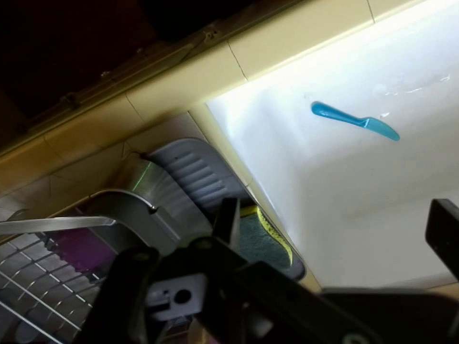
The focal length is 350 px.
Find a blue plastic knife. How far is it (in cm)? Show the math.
Location: (356, 121)
Endpoints: (310, 105), (398, 134)
Span in the image = √((398 − 310)² + (134 − 105)²) = 93 px
True span ≈ 17.1 cm
Distance from the camera = focal length × true span ÷ span in the image = 350 × 17.1 ÷ 93 = 64.4 cm
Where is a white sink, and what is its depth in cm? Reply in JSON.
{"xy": [435, 177], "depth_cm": 68.7}
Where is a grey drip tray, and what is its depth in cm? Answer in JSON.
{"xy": [191, 174], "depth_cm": 46.4}
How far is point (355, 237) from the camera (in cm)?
75.9
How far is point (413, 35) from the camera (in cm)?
54.3
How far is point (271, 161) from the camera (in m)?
0.592
